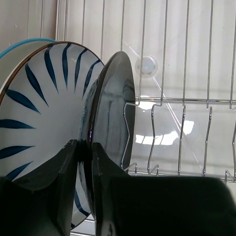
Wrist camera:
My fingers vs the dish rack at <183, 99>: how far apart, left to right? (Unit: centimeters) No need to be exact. Right: 14 cm
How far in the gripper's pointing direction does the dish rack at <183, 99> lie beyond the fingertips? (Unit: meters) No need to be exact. Approx. 0.14 m
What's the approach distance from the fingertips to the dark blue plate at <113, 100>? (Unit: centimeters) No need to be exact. Approx. 6 cm
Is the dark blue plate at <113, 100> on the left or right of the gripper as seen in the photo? Right
